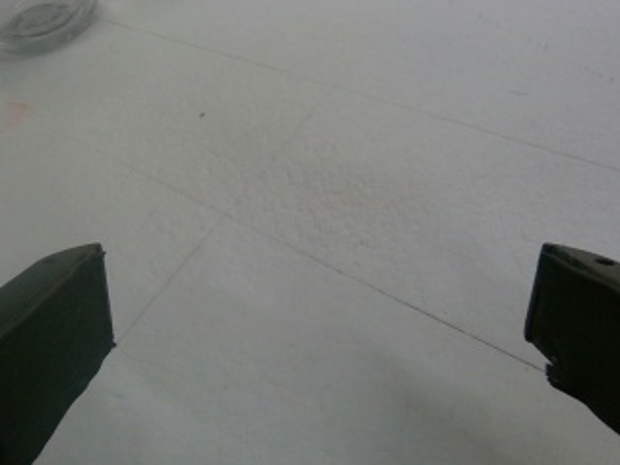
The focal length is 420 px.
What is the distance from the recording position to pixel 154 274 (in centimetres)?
16.3

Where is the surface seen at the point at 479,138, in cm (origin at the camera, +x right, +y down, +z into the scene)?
(7.4, -4.2, 19.2)

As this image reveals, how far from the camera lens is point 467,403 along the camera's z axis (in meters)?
0.132

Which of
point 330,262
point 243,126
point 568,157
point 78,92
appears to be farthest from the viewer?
point 78,92

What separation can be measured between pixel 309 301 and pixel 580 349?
88 mm

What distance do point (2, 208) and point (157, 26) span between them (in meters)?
0.153

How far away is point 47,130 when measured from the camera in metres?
0.216

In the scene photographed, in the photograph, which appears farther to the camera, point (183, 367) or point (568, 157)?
point (568, 157)

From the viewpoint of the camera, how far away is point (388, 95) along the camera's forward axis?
212 mm

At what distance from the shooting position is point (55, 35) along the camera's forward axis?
27.1 centimetres

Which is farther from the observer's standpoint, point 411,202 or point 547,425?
point 411,202

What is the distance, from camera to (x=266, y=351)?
144 mm

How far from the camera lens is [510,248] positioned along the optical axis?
0.526 ft

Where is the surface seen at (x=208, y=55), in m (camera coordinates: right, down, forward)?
(-0.060, -0.104, 0.243)

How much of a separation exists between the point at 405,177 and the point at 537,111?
0.072 metres

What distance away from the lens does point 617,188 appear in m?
0.172

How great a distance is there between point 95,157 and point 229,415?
0.470ft

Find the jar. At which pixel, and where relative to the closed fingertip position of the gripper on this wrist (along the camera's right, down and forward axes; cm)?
(28, 20), offset (-20.3, -15.9, 17.3)
